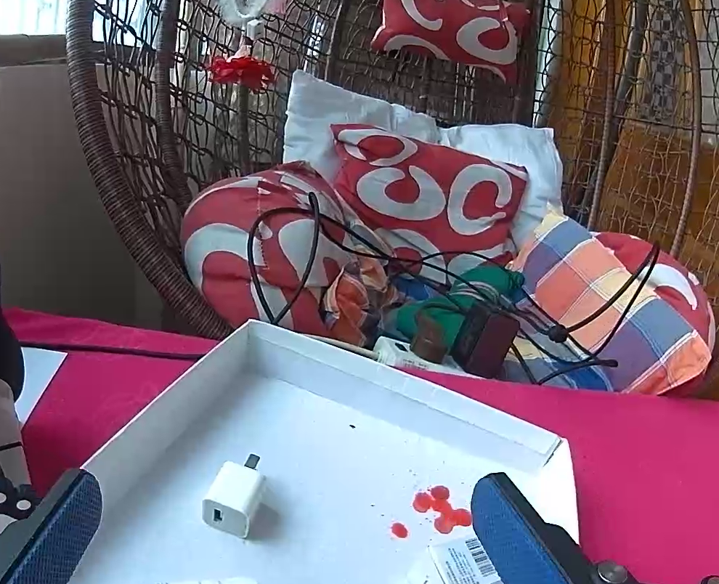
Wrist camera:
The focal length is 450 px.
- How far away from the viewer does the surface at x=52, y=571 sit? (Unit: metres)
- 0.062 m, roughly.
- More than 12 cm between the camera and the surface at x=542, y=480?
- Yep
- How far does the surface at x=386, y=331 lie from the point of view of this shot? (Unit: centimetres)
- 49.3 cm or so.
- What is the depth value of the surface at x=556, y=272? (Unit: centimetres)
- The depth is 63.9 cm.
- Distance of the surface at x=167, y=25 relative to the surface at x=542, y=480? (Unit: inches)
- My estimate is 24.9 in.
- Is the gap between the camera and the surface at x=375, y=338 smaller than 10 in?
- Nope
